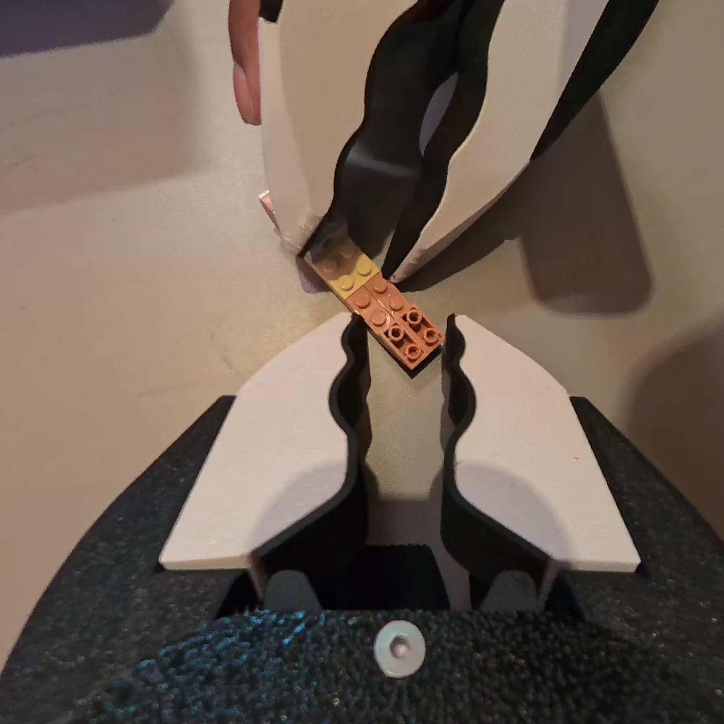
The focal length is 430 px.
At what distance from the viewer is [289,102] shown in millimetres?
99

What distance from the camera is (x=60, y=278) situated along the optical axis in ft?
0.493

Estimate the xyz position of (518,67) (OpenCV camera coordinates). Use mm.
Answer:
(40, -74, 103)

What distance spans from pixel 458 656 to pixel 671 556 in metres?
0.036

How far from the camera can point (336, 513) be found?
70mm

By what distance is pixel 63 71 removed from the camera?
0.543ft

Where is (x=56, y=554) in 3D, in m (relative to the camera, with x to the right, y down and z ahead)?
(-0.086, 0.055, 0.134)

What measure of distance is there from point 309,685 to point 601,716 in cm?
3.0

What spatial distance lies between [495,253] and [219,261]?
0.322 feet

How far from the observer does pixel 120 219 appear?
0.155 m

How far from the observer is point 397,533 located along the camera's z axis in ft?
0.443

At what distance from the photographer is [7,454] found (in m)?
0.139

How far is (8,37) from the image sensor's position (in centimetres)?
16.8

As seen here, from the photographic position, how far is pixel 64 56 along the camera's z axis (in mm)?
167

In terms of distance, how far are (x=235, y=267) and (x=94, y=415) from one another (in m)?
0.063

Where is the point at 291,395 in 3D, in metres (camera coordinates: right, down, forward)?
(-0.014, 0.007, 0.094)

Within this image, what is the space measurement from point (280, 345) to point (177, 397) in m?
0.035

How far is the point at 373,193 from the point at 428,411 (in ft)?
0.271
